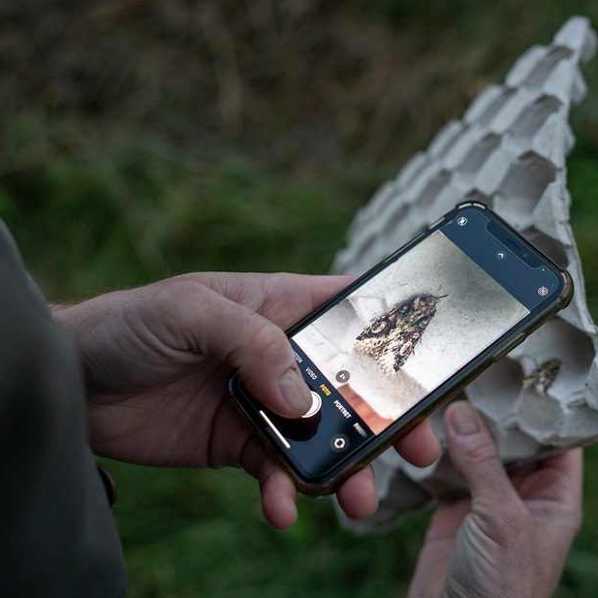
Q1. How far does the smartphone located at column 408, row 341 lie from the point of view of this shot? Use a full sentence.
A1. Relative to the camera, the smartphone located at column 408, row 341 sits at a depth of 35.2 centimetres.

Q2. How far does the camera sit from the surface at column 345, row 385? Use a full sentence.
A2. Along the camera's viewing axis, the surface at column 345, row 385 is 34.8 centimetres out.

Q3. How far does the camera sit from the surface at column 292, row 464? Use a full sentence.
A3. The surface at column 292, row 464 appears at a camera distance of 33.3 centimetres.

